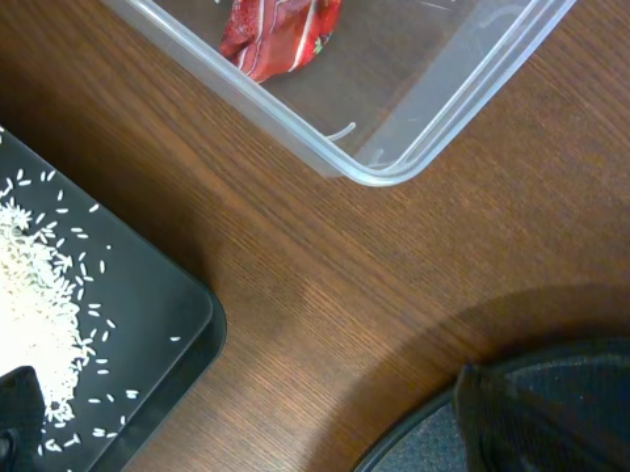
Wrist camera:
**What's the sideways correction so the jaws line up with the red wrapper at pixel <278, 33>?**
Right 0.014 m

**find the forward offset of the red wrapper at pixel <278, 33> from the fingertips along the gripper's pointing direction
(A) 0.111 m
(B) 0.169 m**
B

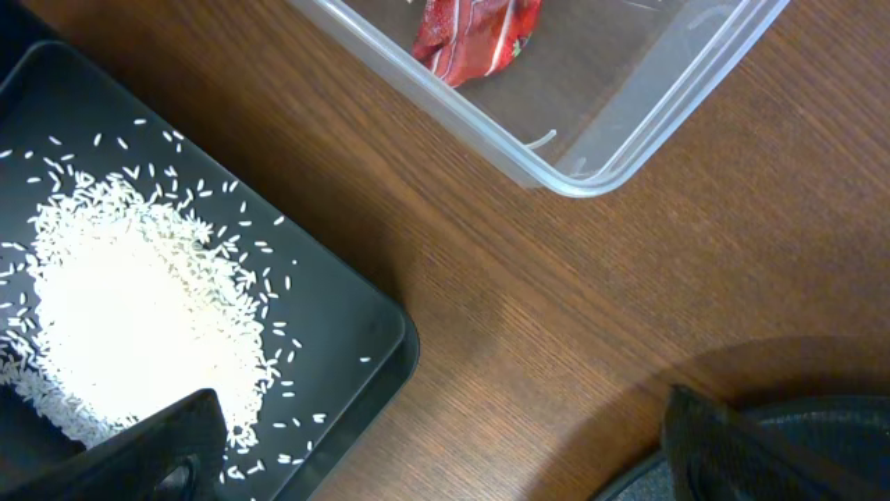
**What's the sideways correction so the jaws line up with the red wrapper at pixel <474, 34>?**
Right 0.014 m

**find the forward offset of the red wrapper at pixel <474, 34> from the fingertips along the gripper's pointing direction
(A) 0.169 m
(B) 0.319 m**
A

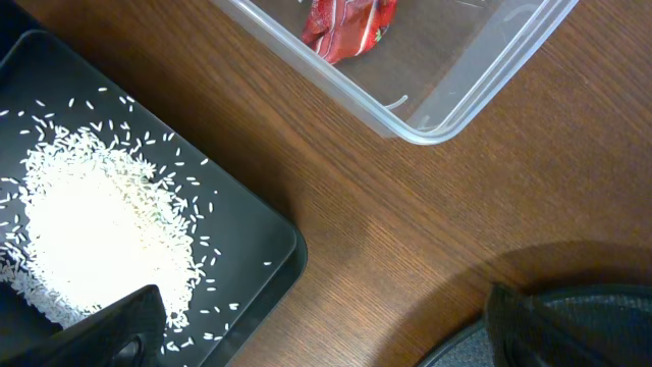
**What's the sideways correction so the jaws line up with the black tray at pixel <46, 74>?
(A) left 0.202 m
(B) right 0.202 m**
A

**find the forward offset of the black tray at pixel <46, 74> from the fingertips along the gripper's pointing direction
(A) 0.175 m
(B) 0.093 m**
A

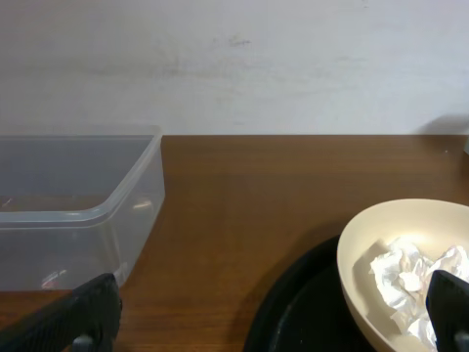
**What's the sideways correction so the jaws line up with the shallow black tray at pixel <302, 319>?
(A) right 0.023 m
(B) left 0.023 m**
A

**find the forward offset of the shallow black tray at pixel <302, 319> from the fingertips along the gripper's pointing direction
(A) 0.063 m
(B) 0.017 m
(C) 0.033 m
(D) 0.121 m**
D

